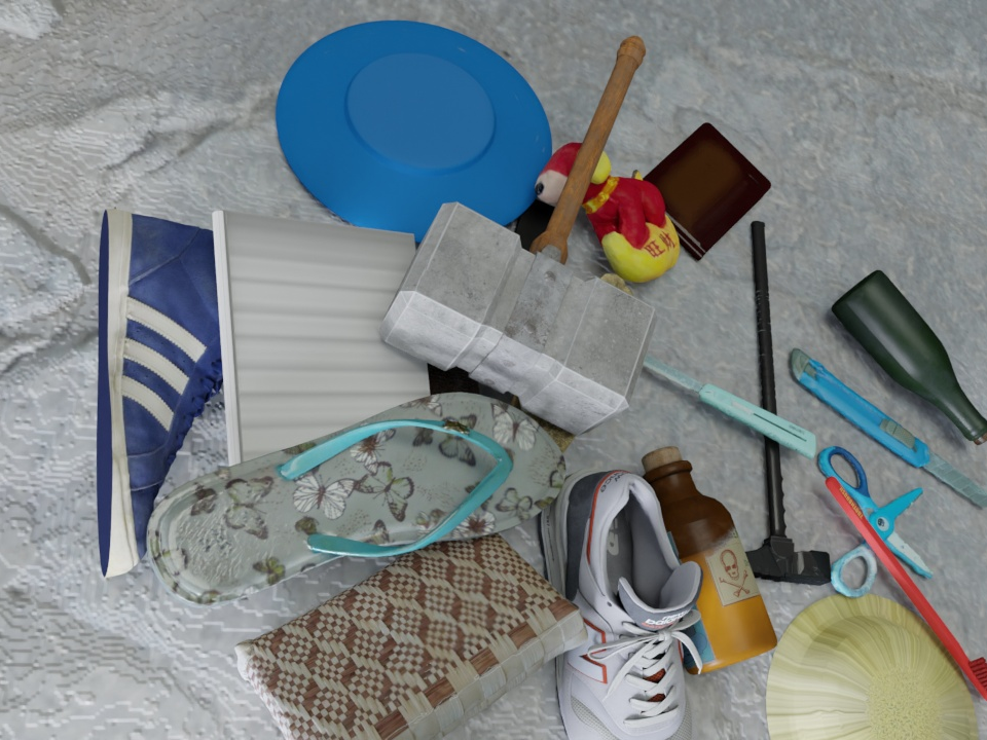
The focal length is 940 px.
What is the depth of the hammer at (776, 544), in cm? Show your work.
Opposite edges: (751, 224), (822, 584)
Physical size across the line of sight ~ 30.6 cm
Apparent size = sqrt((822 - 751)**2 + (584 - 224)**2) = 367 px
Depth = focal length * physical size / apparent size = 940 * 30.6 / 367 = 78.4 cm
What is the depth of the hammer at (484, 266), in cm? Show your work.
Opposite edges: (644, 45), (481, 384)
Physical size across the line of sight ~ 27.4 cm
Apparent size = sqrt((644 - 481)**2 + (384 - 45)**2) = 376 px
Depth = focal length * physical size / apparent size = 940 * 27.4 / 376 = 68.5 cm
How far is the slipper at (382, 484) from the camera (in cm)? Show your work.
Opposite edges: (148, 547), (557, 444)
Physical size across the line of sight ~ 25.6 cm
Apparent size = sqrt((557 - 148)**2 + (547 - 444)**2) = 422 px
Depth = focal length * physical size / apparent size = 940 * 25.6 / 422 = 57.0 cm
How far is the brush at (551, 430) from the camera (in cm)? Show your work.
Opposite edges: (629, 292), (536, 420)
Physical size across the line of sight ~ 12.0 cm
Apparent size = sqrt((629 - 536)**2 + (420 - 292)**2) = 158 px
Depth = focal length * physical size / apparent size = 940 * 12.0 / 158 = 71.4 cm
